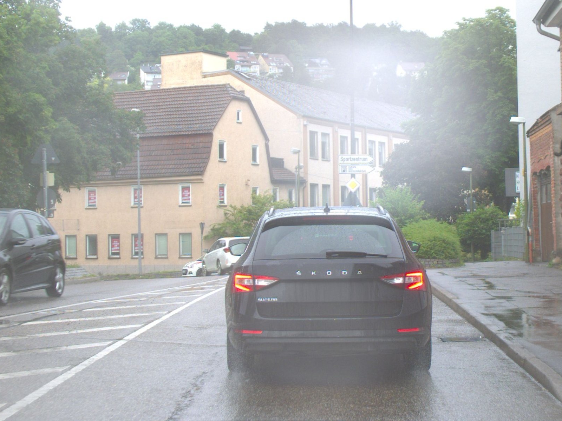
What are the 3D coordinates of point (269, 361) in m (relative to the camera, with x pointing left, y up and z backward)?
(0.08, -1.16, -9.27)

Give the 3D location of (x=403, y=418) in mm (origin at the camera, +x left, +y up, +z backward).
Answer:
(-915, -1546, -9005)

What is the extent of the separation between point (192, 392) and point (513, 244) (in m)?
36.1

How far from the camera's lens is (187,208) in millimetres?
74080

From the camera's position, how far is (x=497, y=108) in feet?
249

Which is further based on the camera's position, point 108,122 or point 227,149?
point 227,149

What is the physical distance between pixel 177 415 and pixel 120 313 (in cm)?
854

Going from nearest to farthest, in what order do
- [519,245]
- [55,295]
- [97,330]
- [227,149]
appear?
[97,330], [55,295], [519,245], [227,149]

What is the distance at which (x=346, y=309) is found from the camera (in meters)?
9.24

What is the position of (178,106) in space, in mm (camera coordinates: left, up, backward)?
(6590, 6699, -77578)

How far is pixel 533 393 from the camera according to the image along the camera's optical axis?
31.1 feet

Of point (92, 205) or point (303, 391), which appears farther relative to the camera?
point (92, 205)

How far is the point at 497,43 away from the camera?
252 feet

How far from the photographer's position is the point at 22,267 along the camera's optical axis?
757 inches

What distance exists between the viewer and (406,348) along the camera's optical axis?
9262 mm

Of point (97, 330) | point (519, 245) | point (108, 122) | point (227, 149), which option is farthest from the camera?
point (227, 149)

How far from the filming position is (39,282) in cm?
1984

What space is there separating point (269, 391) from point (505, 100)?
223ft

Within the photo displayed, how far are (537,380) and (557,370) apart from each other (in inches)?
10.3

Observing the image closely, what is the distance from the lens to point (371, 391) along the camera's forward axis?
9431mm

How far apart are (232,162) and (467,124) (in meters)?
15.3

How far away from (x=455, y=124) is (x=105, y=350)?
67.1 metres

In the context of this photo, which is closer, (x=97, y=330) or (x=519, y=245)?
(x=97, y=330)
